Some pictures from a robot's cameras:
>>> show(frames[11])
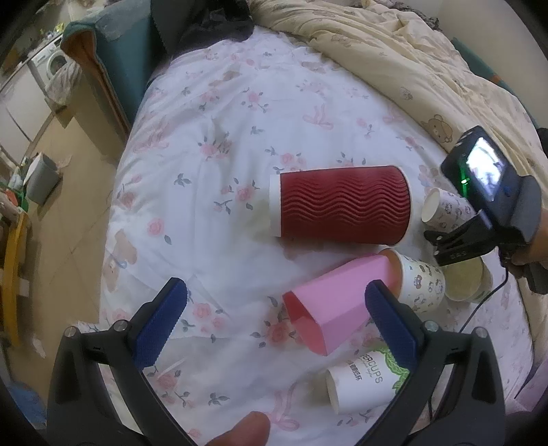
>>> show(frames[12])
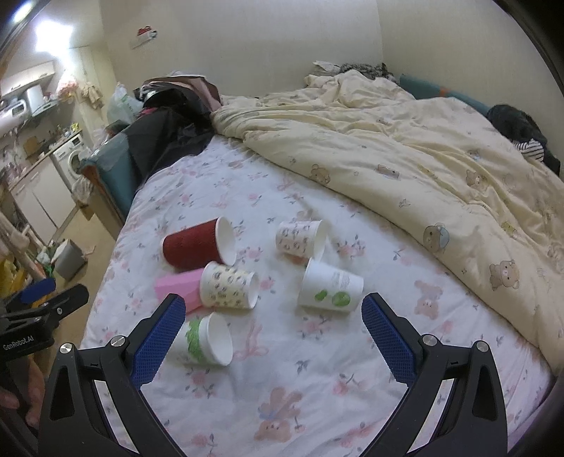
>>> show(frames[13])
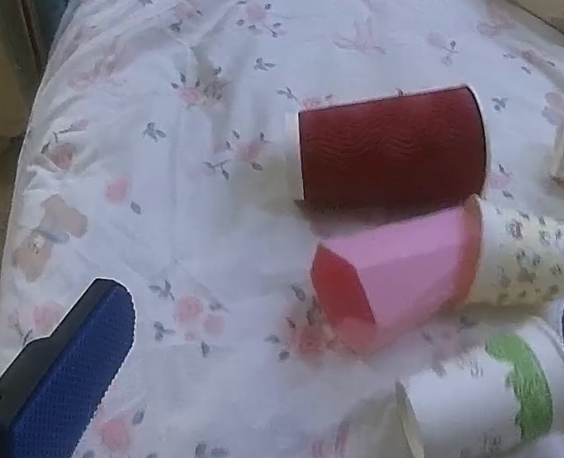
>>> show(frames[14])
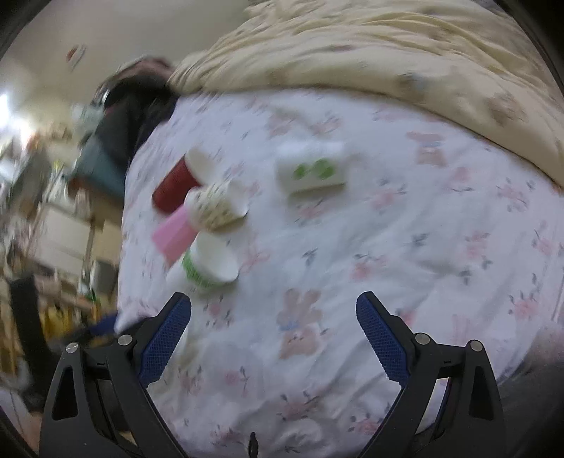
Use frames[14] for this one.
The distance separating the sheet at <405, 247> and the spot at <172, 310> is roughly 21cm.
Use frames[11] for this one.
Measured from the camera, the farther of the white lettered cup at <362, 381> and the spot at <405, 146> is the spot at <405, 146>.
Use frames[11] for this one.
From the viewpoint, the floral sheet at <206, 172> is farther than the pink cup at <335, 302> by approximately 10cm.
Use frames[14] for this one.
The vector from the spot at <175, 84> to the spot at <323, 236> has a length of 93cm.
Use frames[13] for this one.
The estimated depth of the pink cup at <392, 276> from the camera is 26cm.
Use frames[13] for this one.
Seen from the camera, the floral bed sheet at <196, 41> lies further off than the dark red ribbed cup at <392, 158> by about 13cm.
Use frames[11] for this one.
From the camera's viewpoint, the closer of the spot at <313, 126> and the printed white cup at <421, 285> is the printed white cup at <421, 285>.
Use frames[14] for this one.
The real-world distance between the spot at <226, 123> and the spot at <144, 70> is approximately 95cm.
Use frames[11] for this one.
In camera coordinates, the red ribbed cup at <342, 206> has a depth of 17cm.
